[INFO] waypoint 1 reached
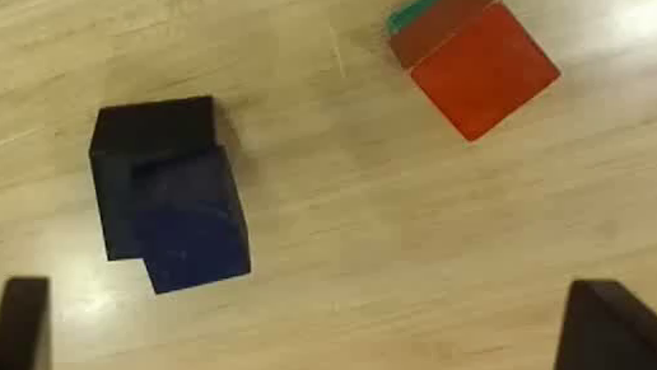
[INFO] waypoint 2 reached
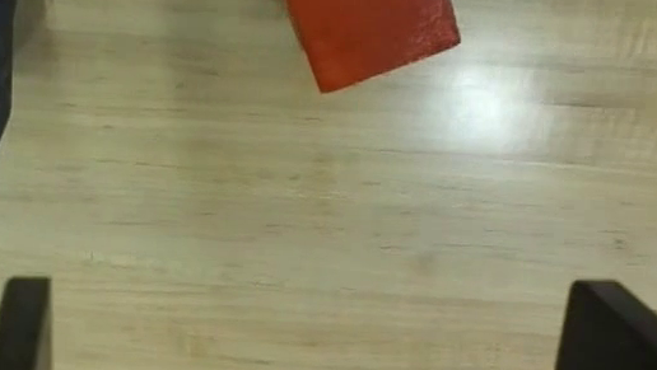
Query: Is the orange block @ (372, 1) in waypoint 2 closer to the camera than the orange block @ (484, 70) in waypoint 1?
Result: Yep.
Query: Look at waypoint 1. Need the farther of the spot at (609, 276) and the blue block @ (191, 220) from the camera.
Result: The spot at (609, 276).
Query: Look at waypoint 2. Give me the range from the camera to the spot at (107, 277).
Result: 463 millimeters.
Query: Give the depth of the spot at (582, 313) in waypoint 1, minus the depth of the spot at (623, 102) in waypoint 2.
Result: -297 millimeters.
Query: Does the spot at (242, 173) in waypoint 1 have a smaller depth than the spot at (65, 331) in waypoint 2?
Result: Nope.
